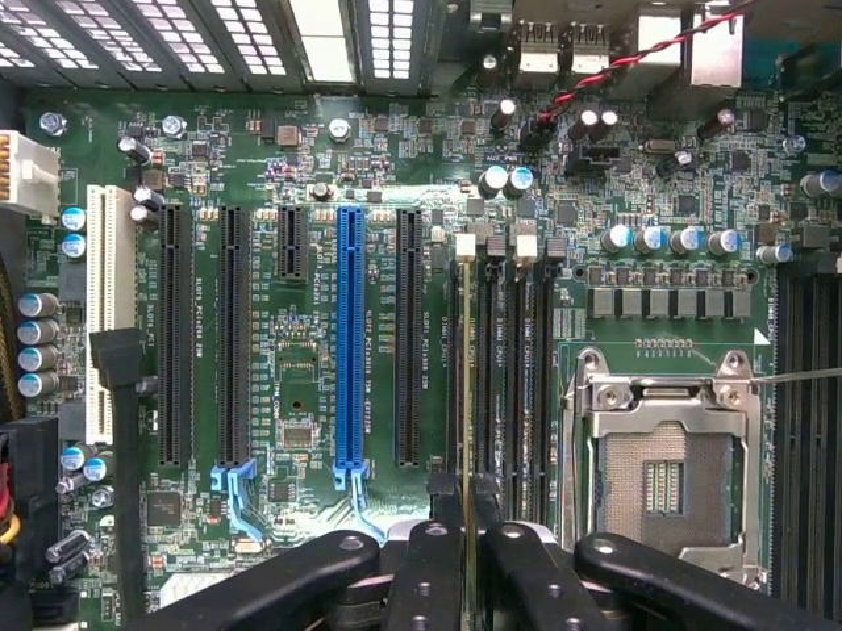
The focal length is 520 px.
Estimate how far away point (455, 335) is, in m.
0.188
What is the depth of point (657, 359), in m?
0.193
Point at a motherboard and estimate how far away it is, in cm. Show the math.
Position in the image: (320, 259)
Endpoints: (38, 359), (774, 357)
Apparent span = sqrt((774 - 38)^2 + (359 - 357)^2) = 736 px
Physical span: about 26.7 cm
Distance from the camera = focal length * physical span / apparent span = 520 * 26.7 / 736 = 18.9 cm
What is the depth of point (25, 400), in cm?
18.1
